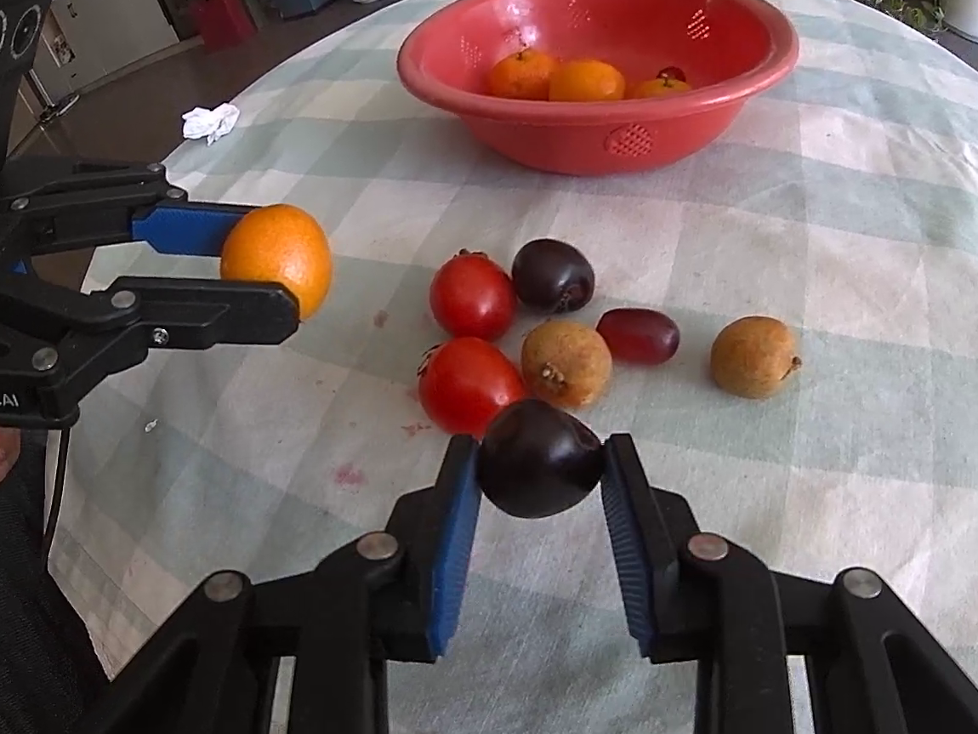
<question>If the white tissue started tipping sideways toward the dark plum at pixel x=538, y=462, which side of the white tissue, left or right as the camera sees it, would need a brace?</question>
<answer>Right.</answer>
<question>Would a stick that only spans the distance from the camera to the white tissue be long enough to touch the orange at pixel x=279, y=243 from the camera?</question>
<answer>Yes.</answer>
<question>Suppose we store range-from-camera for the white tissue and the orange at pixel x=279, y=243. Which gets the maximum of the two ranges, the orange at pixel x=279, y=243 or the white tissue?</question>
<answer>The white tissue.</answer>
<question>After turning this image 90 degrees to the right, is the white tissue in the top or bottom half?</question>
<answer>Top.</answer>
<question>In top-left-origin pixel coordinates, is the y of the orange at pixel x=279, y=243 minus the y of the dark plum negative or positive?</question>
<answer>Negative.</answer>
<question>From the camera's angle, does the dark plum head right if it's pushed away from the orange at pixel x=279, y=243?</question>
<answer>Yes.</answer>
